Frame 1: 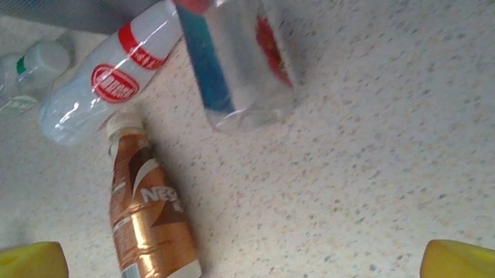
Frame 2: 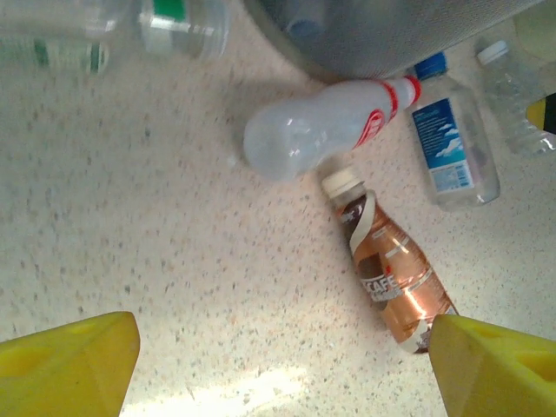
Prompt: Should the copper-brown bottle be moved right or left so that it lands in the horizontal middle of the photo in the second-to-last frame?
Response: right

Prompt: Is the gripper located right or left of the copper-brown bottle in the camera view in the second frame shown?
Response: left

